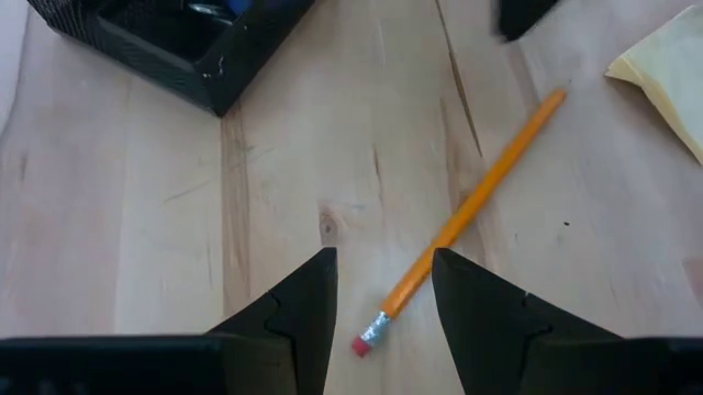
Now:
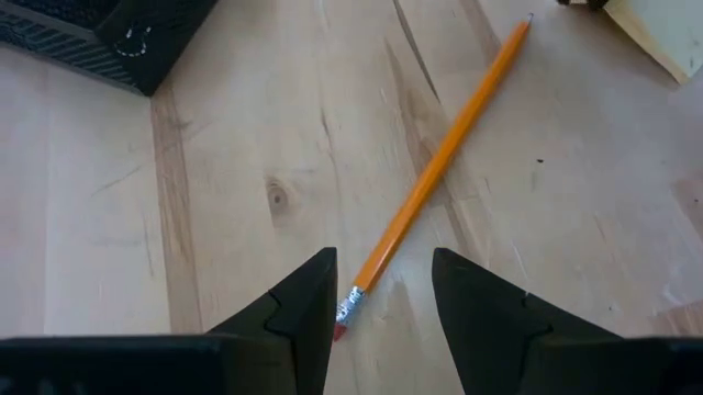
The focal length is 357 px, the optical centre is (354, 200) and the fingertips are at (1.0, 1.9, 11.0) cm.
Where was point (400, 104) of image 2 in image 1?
[446, 156]
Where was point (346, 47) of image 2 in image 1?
[401, 97]
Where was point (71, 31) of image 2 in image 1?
[172, 60]
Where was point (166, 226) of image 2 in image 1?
[227, 241]
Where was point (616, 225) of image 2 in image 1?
[627, 291]
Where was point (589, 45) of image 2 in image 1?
[622, 117]
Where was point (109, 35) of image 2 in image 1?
[202, 68]
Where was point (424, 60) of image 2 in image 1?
[472, 118]
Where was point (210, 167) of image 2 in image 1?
[270, 190]
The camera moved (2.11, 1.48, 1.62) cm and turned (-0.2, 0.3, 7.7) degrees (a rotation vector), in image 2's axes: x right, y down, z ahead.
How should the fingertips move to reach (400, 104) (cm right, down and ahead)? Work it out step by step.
Match in image 1: (446, 156)
Lens distortion: small
Without the rotation = (446, 156) rotated by (0.2, -0.3, -7.7) degrees = (437, 143)
Shift in y = 143 - 104 = 39 px
Pixels from centre = 143 - 200 = -57 px
Depth = (focal length * move down - pixels from centre * move ahead) / shift = (357 * 1.48 - (-57) * 1.62) / 39 = (528.36 - (-92.34)) / 39 = 620.7 / 39 = 15.9 cm
Right of the camera = (x - centre x) * depth / focal length = (400 - 354) * 15.9 / 357 = 2.0 cm
Down from the camera = (y - centre y) * depth / focal length = (104 - 200) * 15.9 / 357 = -4.3 cm
Offset = (right, down, depth) - fingertips = (2.0, -4.3, 15.9) - (1.0, 1.9, 11.0) = (1.0, -6.2, 4.9) cm
Would closing now pinch that exact spot? no
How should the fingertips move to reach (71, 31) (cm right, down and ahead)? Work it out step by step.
Match in image 1: (172, 60)
Lens distortion: small
Without the rotation = (172, 60) rotated by (0.2, -0.3, -7.7) degrees = (152, 84)
Shift in x = 152 - 71 = 81 px
Pixels from centre = 152 - 354 = -202 px
Depth = (focal length * move right - pixels from centre * move ahead) / shift = (357 * 2.11 - (-202) * 1.62) / 81 = (753.27 - (-327.24)) / 81 = 1080.51 / 81 = 13.3 cm
Right of the camera ~ -10.7 cm
Down from the camera ~ -6.4 cm
Offset = (right, down, depth) - fingertips = (-10.7, -6.4, 13.3) - (1.0, 1.9, 11.0) = (-11.7, -8.3, 2.3) cm
Would closing now pinch that exact spot? no
